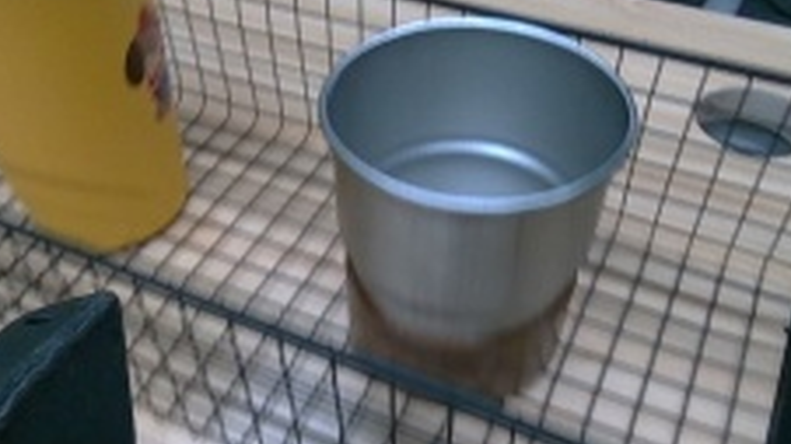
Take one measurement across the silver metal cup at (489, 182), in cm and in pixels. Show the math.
Physical size ≈ 9.0 cm
Edge pixels: (463, 19), (512, 326)
Size in the image = sqrt((512 - 463)^2 + (326 - 19)^2) = 311 px
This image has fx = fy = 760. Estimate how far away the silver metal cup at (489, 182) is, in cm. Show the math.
Distance from the camera = focal length * physical size / size in the image = 760 * 9.0 / 311 = 22.0 cm
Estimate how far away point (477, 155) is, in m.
0.238
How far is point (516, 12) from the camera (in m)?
0.386
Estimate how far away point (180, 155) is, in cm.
27.9
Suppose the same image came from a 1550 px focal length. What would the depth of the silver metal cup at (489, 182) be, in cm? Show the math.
Distance from the camera = focal length * physical size / size in the image = 1550 * 9.0 / 311 = 44.9 cm
